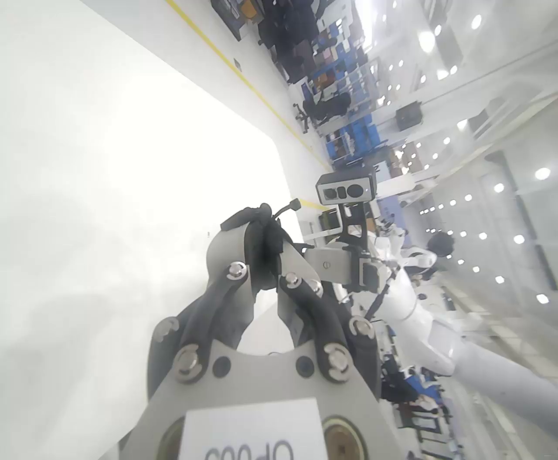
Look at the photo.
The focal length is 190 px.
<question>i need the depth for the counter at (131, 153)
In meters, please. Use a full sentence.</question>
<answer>The range from the camera to the counter at (131, 153) is 0.306 meters.</answer>
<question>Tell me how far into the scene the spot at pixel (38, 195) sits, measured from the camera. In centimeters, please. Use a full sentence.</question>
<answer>The camera sees the spot at pixel (38, 195) at a depth of 20.7 centimeters.</answer>
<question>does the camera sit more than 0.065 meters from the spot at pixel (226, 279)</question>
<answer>yes</answer>
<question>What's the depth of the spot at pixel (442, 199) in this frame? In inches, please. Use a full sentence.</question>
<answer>The spot at pixel (442, 199) is at a depth of 262.1 inches.</answer>
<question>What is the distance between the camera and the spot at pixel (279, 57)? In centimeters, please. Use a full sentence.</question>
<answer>The camera sees the spot at pixel (279, 57) at a depth of 358.6 centimeters.</answer>
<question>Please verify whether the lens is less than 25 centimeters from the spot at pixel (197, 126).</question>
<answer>no</answer>
